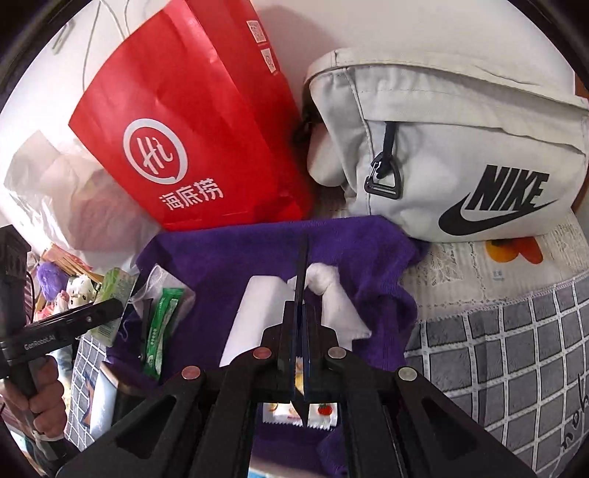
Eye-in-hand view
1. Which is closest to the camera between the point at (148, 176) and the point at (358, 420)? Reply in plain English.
Going with the point at (358, 420).
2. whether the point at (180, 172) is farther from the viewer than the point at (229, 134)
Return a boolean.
true
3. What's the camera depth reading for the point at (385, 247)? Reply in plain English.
The camera is 17.6 cm from the point at (385, 247).
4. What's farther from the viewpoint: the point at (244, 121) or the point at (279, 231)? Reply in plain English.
The point at (279, 231), by depth.
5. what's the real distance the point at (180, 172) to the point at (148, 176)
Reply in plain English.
5.1 cm
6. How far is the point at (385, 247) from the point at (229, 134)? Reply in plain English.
Around 15.8 cm.
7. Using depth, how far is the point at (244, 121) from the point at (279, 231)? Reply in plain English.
11.5 cm or so.
